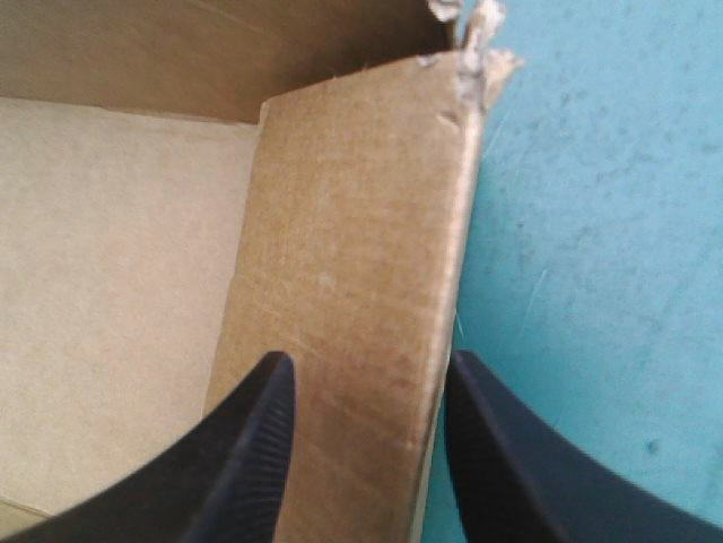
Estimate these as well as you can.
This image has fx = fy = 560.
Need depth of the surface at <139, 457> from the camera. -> Its depth is about 23.4 centimetres.
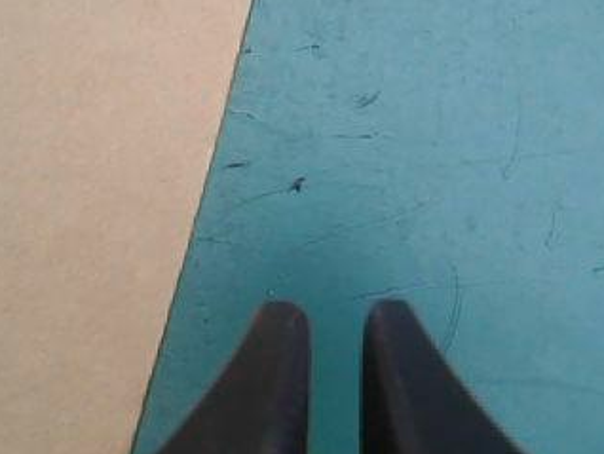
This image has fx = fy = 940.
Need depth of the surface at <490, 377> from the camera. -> Its depth is about 27.4 centimetres.
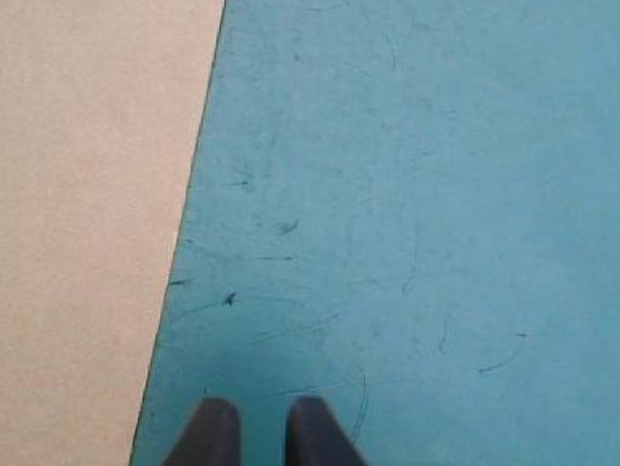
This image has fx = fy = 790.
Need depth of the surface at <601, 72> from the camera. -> Its depth is about 29.9 centimetres.
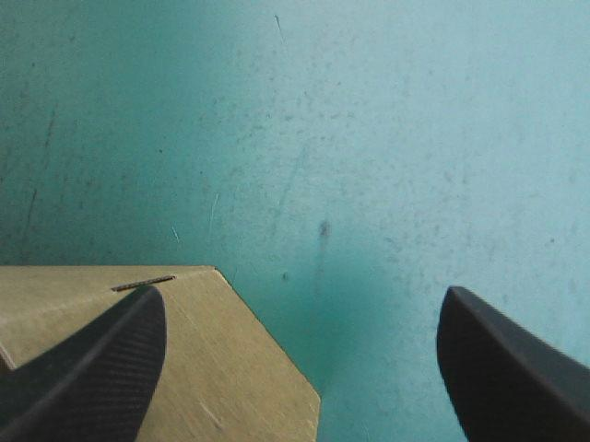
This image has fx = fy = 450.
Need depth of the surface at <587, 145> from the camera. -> Its depth is about 27.2 centimetres.
